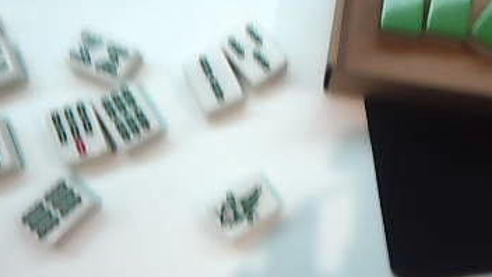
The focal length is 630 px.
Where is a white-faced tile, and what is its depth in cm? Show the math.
Pixel: (215, 88)
Opposite edges: (200, 57), (225, 108)
Size in the image = √((225 - 200)² + (108 - 57)²) = 57 px
Real size ≈ 4.4 cm
Distance = focal length × real size / size in the image = 630 × 4.4 / 57 = 48.6 cm
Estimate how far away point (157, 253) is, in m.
0.451
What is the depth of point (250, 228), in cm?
43.8
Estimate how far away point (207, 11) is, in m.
0.505
